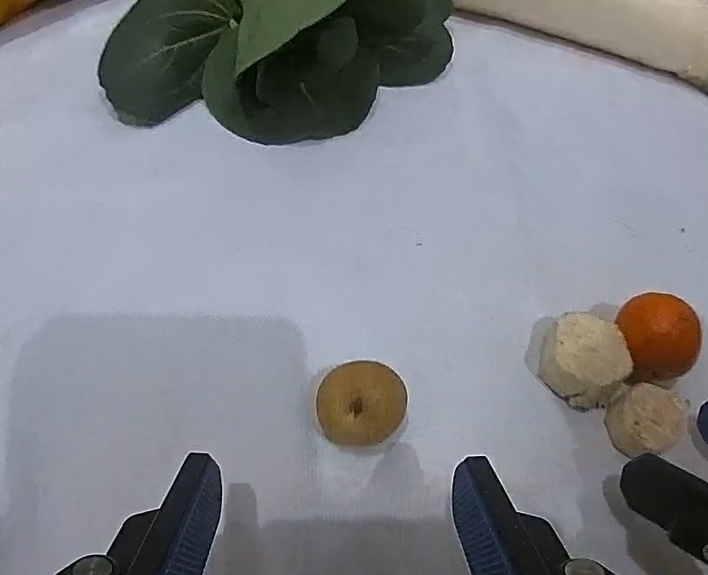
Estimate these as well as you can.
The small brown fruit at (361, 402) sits 13.8 centimetres from the camera.
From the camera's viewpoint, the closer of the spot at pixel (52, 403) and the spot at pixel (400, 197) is the spot at pixel (52, 403).
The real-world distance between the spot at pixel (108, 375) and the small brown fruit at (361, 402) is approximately 8.0 centimetres.
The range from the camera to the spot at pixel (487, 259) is 19.5 centimetres.
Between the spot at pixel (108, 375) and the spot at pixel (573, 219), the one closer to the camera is the spot at pixel (108, 375).
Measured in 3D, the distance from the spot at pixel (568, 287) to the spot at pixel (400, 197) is 7.3 centimetres.
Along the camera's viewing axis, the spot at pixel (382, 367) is 14.6 centimetres out.
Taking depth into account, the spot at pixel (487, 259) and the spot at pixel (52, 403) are 15.7 centimetres apart.
